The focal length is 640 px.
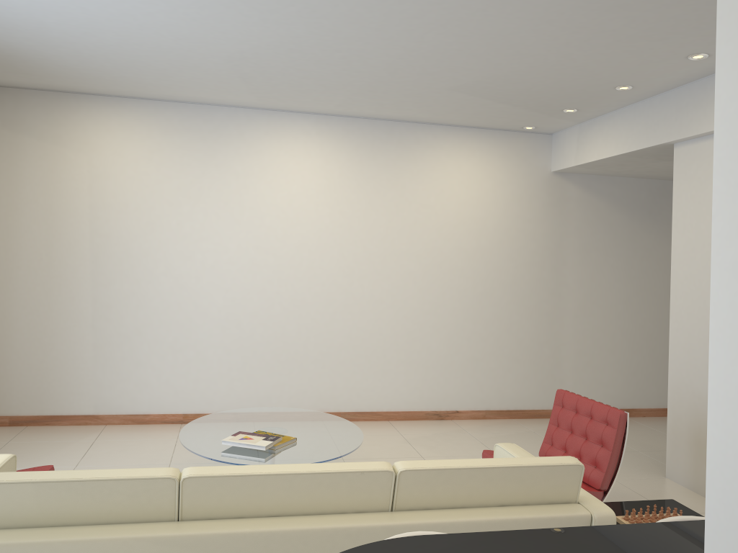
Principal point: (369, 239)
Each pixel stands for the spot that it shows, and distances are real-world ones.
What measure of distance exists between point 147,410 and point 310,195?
105 inches

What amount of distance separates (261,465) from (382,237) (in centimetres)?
453

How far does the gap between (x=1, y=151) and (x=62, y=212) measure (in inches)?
30.9

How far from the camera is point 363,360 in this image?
6.69 metres

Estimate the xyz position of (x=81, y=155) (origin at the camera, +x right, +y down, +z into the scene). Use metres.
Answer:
(-2.78, -0.81, 6.16)

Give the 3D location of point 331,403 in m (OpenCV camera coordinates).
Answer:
(-0.38, 1.71, 6.61)

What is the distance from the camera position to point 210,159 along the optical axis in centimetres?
641

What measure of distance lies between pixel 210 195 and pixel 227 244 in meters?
0.52

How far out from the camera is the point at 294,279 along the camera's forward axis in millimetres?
6559

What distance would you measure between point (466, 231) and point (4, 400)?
4853 millimetres

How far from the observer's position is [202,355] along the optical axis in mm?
6349

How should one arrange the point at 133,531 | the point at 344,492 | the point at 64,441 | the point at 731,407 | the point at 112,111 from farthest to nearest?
the point at 112,111 → the point at 64,441 → the point at 344,492 → the point at 133,531 → the point at 731,407

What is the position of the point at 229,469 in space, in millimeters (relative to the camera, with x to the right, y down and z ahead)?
(-502, 832, 2295)

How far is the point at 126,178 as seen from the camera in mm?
6238

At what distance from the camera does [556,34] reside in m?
4.11

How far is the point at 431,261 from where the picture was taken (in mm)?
6873

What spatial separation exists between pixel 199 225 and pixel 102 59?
74.3 inches

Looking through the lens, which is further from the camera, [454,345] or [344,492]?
[454,345]

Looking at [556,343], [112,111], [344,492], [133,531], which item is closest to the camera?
[133,531]

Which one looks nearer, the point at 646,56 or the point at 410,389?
the point at 646,56

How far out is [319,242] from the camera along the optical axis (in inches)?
261

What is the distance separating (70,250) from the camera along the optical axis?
6.11m
